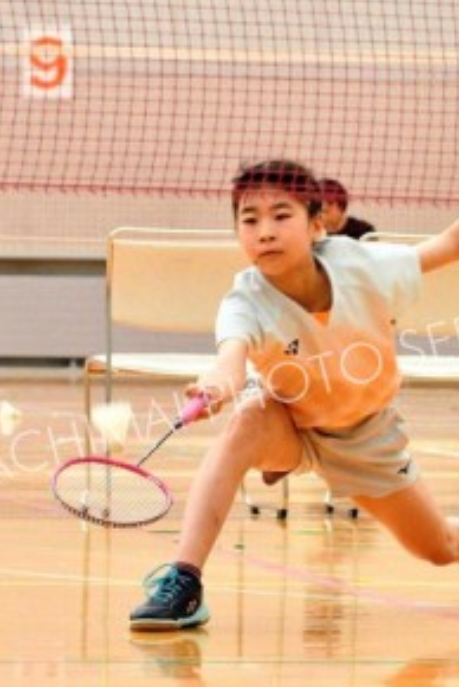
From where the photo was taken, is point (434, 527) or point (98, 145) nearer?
point (434, 527)

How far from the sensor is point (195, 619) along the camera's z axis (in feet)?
27.7

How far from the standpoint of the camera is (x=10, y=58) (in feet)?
81.3

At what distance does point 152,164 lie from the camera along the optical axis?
2406 centimetres

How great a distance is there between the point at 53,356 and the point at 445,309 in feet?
43.8

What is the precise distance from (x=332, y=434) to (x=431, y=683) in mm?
1489

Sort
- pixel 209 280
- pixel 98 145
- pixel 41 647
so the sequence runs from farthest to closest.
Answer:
1. pixel 98 145
2. pixel 209 280
3. pixel 41 647

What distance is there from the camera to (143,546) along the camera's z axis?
36.9ft

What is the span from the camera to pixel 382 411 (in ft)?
29.0

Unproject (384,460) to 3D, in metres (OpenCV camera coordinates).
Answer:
(0.40, 0.30, 8.83)

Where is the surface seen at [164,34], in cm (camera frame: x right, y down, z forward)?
(-46, -219, 2440)

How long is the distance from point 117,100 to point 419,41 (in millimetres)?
2242

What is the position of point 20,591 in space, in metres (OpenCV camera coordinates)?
(-0.57, 0.68, 9.43)

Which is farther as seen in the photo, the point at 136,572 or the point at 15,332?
the point at 15,332

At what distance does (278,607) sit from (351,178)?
51.1 ft

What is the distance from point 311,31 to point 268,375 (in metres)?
15.8

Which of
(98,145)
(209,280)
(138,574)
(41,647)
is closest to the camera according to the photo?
(41,647)

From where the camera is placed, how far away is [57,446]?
1699cm

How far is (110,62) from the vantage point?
986 inches

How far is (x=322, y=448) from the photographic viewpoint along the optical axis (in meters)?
8.84

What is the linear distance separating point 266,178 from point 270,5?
15673mm

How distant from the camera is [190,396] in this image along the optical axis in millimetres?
7426
